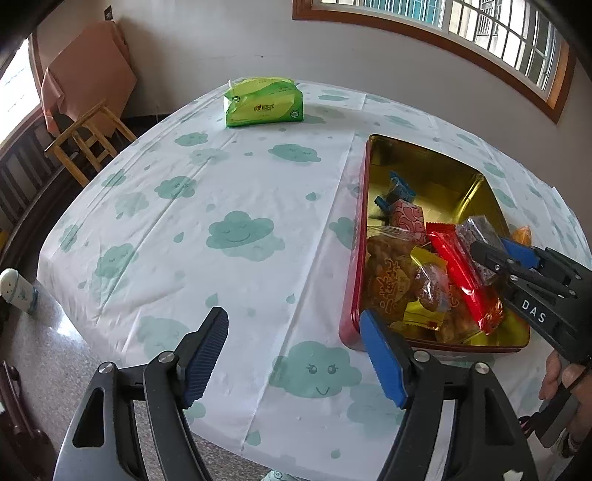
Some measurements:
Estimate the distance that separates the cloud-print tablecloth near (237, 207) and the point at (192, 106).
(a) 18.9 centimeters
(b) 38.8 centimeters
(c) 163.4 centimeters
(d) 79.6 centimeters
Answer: (b)
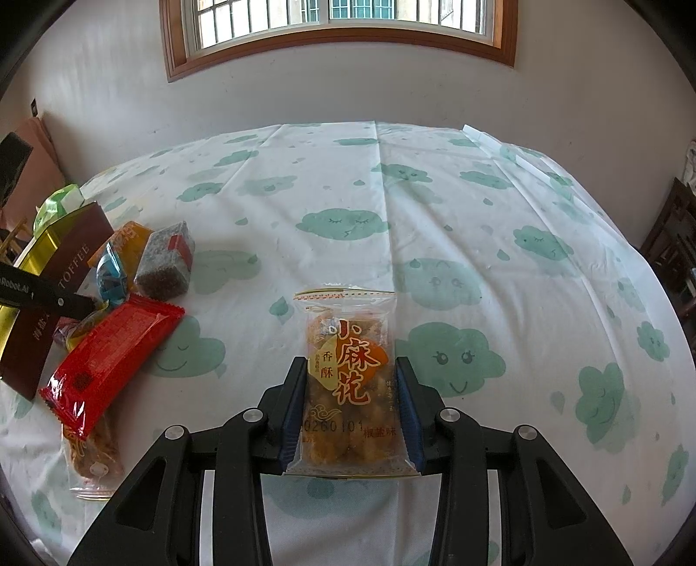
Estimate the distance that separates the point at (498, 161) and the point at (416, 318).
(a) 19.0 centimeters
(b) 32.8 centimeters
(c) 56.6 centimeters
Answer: (b)
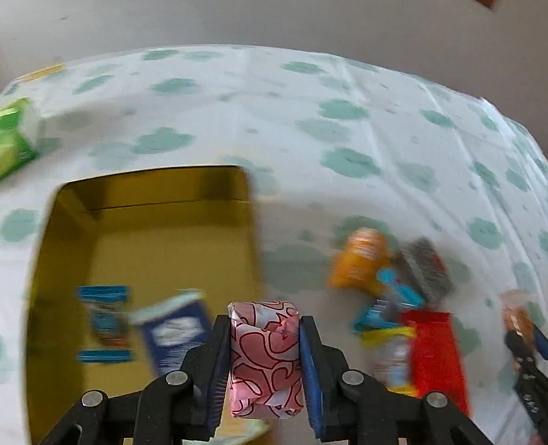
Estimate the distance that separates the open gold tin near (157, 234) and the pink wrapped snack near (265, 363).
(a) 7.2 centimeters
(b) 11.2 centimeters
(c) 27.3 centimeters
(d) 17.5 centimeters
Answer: (d)
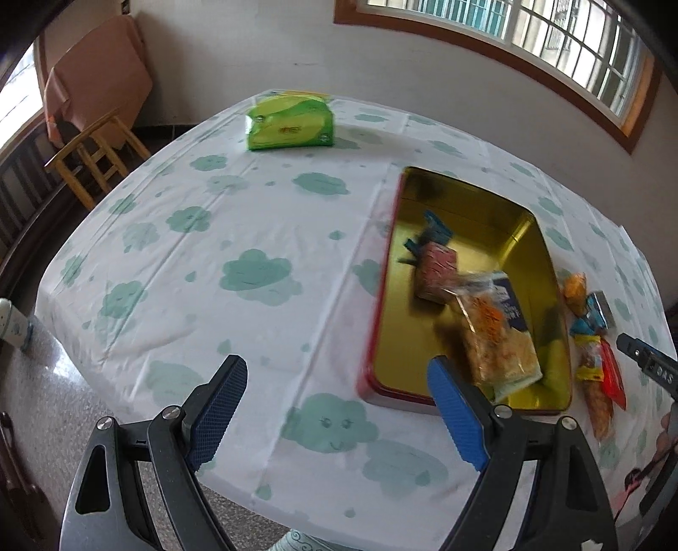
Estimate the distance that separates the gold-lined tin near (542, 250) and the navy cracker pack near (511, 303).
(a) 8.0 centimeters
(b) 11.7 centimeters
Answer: (a)
